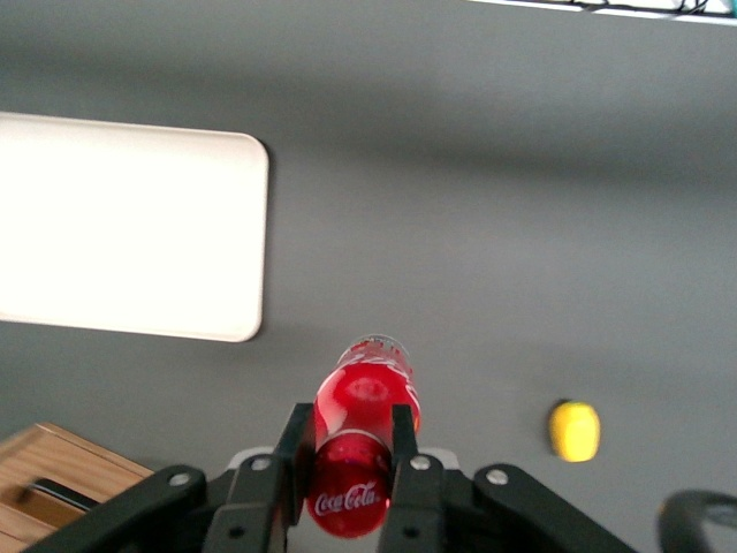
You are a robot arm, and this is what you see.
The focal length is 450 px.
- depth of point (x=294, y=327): 583 mm.
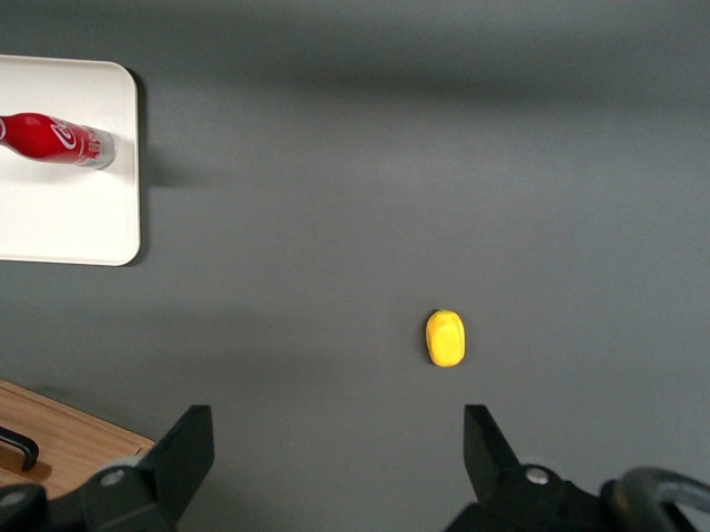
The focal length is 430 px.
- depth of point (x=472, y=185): 578 mm.
